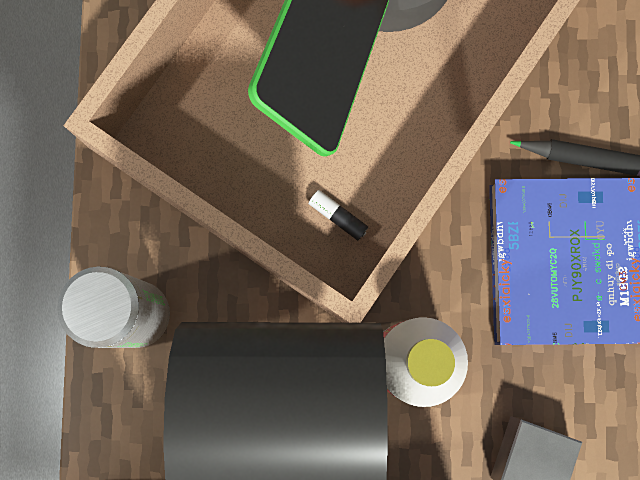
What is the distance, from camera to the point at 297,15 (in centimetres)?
63.3

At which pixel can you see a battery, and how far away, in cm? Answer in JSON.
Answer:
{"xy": [338, 215], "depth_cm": 71.9}

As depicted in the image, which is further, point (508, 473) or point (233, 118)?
point (233, 118)

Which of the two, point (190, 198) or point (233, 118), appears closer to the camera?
point (190, 198)

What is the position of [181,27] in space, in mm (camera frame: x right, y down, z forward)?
(-110, -168, 722)

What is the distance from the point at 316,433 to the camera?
0.44 metres

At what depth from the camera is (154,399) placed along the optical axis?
0.72 metres

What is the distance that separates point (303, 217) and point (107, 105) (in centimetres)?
17.5

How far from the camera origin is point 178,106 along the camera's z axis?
744mm

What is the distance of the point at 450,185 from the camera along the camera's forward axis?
2.175 feet

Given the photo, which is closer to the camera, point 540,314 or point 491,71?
point 540,314

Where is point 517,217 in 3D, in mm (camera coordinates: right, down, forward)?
(154, -18, 711)

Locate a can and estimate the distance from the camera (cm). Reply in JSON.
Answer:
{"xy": [112, 309], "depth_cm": 59.3}

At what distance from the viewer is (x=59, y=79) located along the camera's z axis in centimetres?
164.1

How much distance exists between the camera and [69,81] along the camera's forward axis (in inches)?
64.61

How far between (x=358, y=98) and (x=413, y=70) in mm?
51

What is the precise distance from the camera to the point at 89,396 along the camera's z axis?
71.9 centimetres

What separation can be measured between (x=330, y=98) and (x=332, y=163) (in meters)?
0.11
